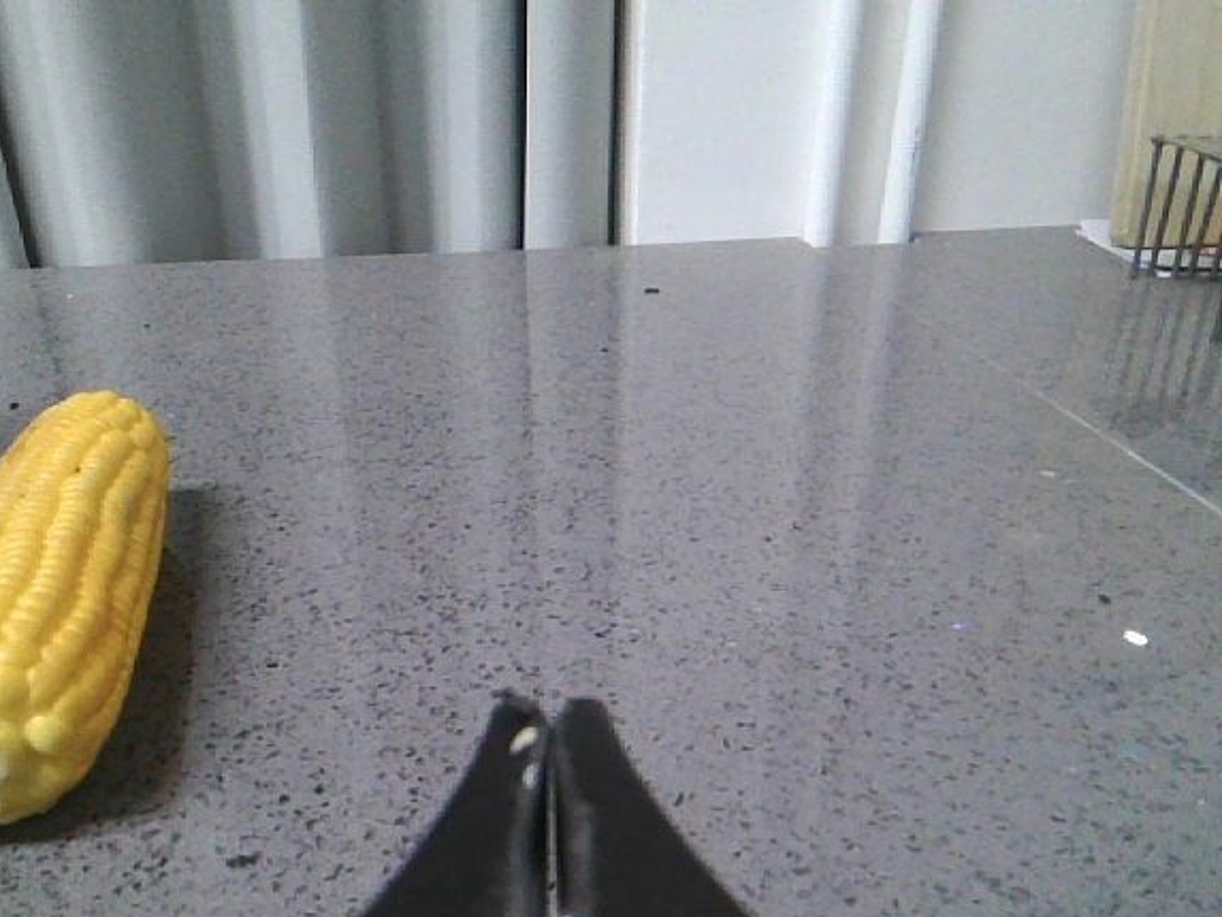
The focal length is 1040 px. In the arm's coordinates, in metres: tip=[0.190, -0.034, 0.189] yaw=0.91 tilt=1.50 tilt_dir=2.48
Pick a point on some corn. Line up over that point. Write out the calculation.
Corn: at (15, 606)
Going straight down, the gripper lands: below the picture
Offset right in the picture ≈ -0.107 m
Offset up in the picture ≈ 0.090 m
Picture right, in the arm's axes = (cos(yaw), sin(yaw)) = (cos(0.91), sin(0.91)) = (0.614, 0.790)
Picture up, in the arm's axes = (-sin(yaw), cos(yaw)) = (-0.790, 0.614)
Move = offset right × picture right + offset up × picture up = -0.107 × (0.614, 0.790) + 0.090 × (-0.790, 0.614) = (-0.137, -0.029) m
Target = tip + move = (0.190, -0.034) + (-0.137, -0.029) = (0.053, -0.063) m
Length of the move = √((-0.137)² + (-0.029)²) = 0.140 m
Lined up before the move (within 0.02 m)? 0.140 ≥ 0.02, so no
